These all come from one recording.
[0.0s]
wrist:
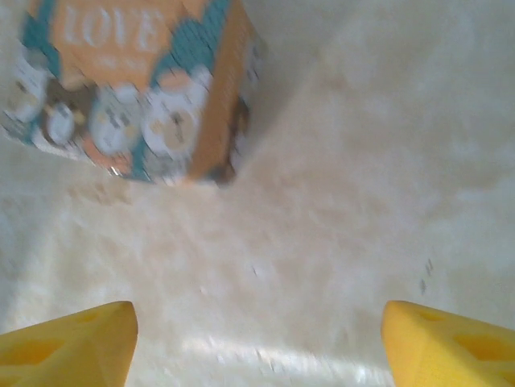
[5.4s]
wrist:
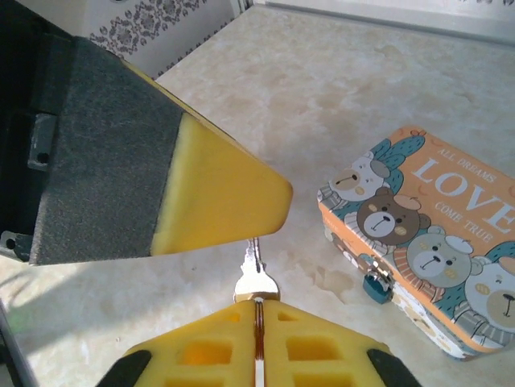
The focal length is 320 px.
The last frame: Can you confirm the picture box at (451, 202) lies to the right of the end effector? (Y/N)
Y
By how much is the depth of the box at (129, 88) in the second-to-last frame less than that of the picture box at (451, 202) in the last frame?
0.053 meters
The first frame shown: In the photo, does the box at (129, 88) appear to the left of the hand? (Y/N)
Y
